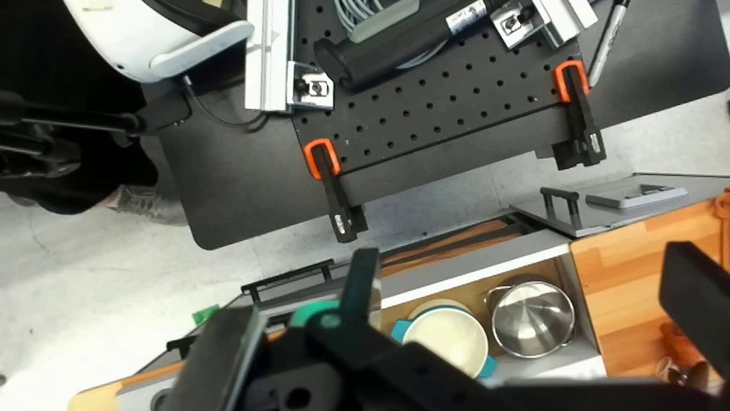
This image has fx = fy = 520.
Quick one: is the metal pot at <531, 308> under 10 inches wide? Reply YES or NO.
YES.
